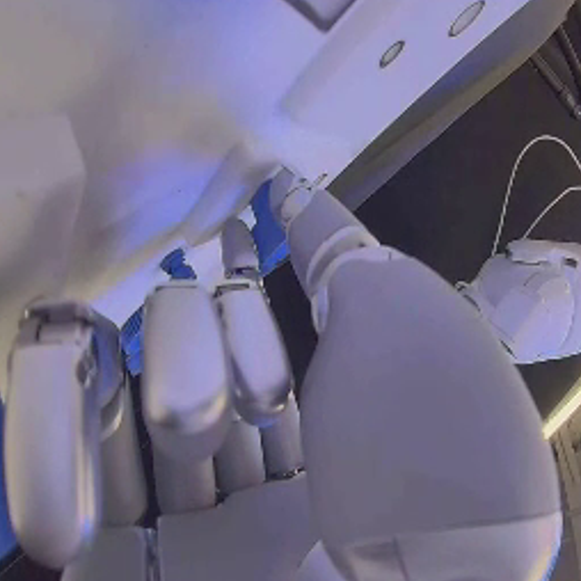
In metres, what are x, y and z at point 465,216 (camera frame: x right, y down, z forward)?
(0.368, -0.128, 0.580)

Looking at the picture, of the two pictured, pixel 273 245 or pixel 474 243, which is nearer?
pixel 273 245

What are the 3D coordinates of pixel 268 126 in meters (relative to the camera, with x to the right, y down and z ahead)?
(-0.009, -0.052, 0.117)

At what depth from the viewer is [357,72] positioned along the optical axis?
0.109 m

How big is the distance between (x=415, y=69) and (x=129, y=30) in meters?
0.152

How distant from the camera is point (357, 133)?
0.619 ft

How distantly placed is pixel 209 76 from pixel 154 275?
0.358 ft

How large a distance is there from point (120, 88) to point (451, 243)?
2.192 ft

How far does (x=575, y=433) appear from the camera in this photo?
2.057 meters

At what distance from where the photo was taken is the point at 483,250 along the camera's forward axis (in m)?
0.577

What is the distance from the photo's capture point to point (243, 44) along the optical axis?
72 mm

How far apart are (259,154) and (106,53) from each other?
0.254 feet

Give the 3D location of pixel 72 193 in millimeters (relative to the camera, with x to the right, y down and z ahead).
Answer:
(-47, -16, 56)

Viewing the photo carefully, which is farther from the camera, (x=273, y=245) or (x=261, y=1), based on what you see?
(x=273, y=245)

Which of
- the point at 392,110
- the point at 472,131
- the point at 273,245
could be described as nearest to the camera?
the point at 273,245

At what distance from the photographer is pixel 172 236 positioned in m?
0.140

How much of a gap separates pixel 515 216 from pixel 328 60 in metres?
0.636

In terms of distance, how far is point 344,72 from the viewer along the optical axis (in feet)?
0.335

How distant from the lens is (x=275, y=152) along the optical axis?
0.428ft

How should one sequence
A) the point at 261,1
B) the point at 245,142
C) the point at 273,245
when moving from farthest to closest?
the point at 273,245 → the point at 245,142 → the point at 261,1

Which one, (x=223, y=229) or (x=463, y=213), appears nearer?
(x=223, y=229)

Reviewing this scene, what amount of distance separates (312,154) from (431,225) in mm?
542

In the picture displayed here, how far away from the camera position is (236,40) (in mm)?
69
